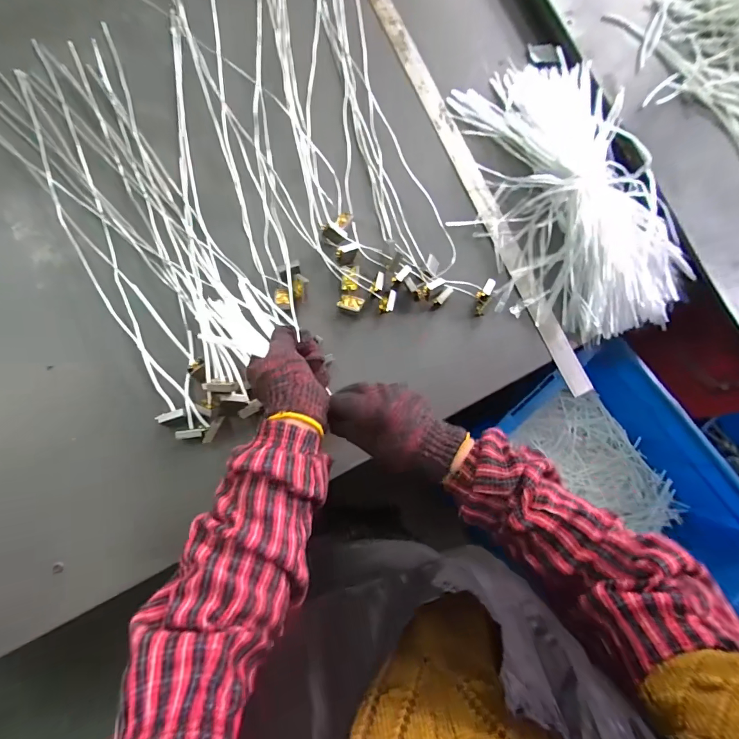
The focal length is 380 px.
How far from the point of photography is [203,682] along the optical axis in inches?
9.13

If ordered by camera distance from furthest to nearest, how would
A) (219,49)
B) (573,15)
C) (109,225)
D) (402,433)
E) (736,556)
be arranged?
(736,556) > (573,15) > (219,49) > (109,225) > (402,433)

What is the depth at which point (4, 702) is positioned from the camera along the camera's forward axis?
4.879 feet

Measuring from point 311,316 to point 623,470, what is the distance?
0.81 meters

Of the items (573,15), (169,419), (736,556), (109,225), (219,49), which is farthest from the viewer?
(736,556)

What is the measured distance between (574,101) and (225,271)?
0.68 meters

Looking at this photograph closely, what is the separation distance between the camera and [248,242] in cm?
57.7

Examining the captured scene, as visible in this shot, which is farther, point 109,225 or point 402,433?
point 109,225

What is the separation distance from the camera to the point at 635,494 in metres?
0.88

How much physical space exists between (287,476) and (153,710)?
6.27 inches

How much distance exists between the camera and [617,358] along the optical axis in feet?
2.53

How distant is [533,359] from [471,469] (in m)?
0.31

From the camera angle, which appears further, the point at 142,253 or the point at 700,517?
the point at 700,517

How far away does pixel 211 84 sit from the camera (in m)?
0.62

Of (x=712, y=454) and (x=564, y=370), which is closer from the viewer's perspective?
(x=564, y=370)

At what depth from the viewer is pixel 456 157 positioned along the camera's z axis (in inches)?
26.05

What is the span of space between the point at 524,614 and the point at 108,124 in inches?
32.21

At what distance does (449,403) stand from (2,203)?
2.318 feet

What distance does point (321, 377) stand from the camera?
0.41 meters

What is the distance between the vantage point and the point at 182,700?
0.739 ft

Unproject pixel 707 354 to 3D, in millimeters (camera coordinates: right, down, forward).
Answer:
(853, -39, 957)

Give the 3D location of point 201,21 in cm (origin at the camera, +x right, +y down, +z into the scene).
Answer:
(-28.4, -59.1, 64.4)

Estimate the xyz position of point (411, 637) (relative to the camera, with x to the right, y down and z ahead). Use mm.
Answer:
(28, 175, 247)
